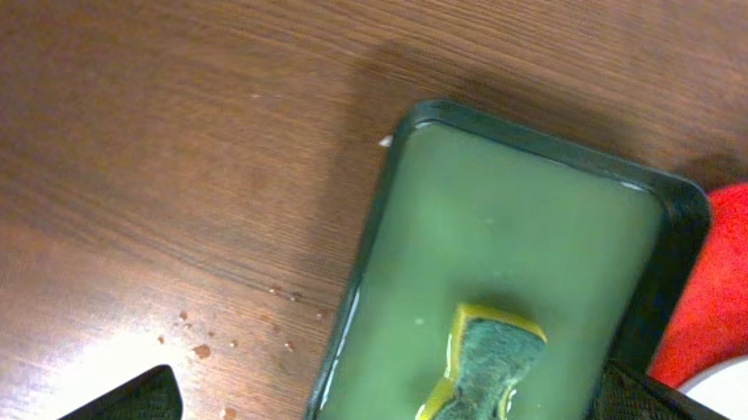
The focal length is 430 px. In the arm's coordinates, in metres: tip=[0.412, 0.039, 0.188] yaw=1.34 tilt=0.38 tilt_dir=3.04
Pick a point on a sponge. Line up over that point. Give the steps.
Sponge: pixel (497, 340)
Spot straight below the gripper: (405, 264)
Error right in the picture: about 0.057 m
Error up in the picture: about -0.043 m
Picture right, in the arm's axes = (cos(yaw), sin(yaw)) = (cos(1.34), sin(1.34)) = (0.229, 0.973)
Picture up, in the arm's axes = (-sin(yaw), cos(yaw)) = (-0.973, 0.229)
Move = error right * picture right + error up * picture up = 0.057 * (0.229, 0.973) + (-0.043) * (-0.973, 0.229) = (0.055, 0.046) m
Goal = tip + move = (0.412, 0.039) + (0.055, 0.046) = (0.467, 0.085) m
Length of the move = sqrt(0.055^2 + 0.046^2) = 0.072 m
Lined up before moving (within 0.02 m)? 0.072 >= 0.02, so no
